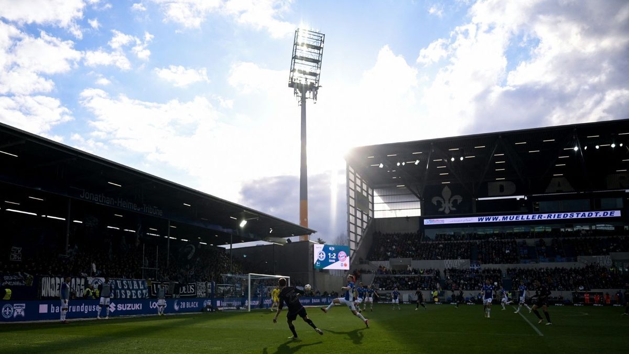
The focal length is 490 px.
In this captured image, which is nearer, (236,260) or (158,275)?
(158,275)

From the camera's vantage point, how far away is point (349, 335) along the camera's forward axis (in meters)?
17.0

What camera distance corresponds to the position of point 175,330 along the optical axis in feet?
64.6

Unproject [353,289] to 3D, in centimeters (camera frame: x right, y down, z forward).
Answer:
(181, 527, 2306)

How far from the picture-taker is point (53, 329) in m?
20.2

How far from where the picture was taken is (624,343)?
1480cm

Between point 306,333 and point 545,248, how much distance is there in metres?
57.3

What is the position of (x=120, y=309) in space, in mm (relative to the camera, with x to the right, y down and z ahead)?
(-11870, 8073, 30000)

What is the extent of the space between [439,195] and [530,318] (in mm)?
47190

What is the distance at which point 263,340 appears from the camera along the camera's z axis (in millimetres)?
15656

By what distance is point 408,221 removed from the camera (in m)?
77.4

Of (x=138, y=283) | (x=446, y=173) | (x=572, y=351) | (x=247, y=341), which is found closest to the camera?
(x=572, y=351)

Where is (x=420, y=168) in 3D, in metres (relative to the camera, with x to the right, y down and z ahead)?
(15.35, -1.29, 71.31)

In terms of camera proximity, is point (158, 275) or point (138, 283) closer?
point (138, 283)

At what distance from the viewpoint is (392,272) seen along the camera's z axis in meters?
65.1

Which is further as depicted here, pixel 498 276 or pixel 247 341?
pixel 498 276

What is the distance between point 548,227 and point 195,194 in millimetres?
50618

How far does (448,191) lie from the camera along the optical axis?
2908 inches

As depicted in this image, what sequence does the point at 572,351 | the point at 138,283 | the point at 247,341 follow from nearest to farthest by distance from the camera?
1. the point at 572,351
2. the point at 247,341
3. the point at 138,283

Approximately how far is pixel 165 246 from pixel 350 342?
5030 centimetres

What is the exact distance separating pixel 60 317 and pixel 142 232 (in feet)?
86.9

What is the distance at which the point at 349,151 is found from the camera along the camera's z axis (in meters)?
66.6

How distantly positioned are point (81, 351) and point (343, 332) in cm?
916
